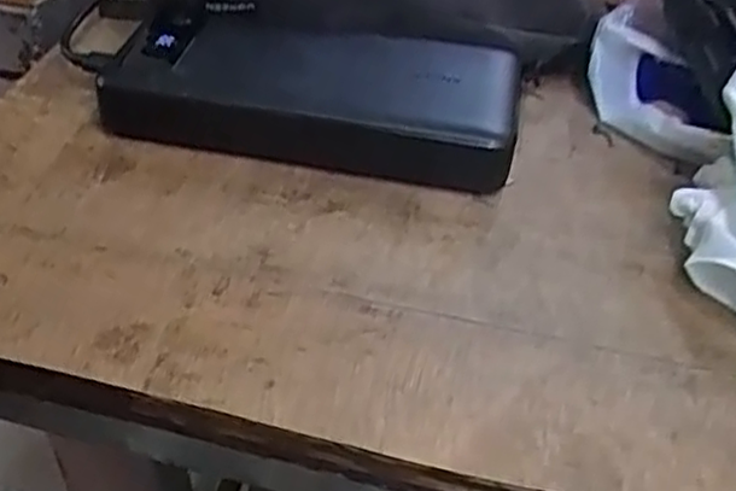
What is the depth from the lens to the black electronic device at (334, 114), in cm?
33.8
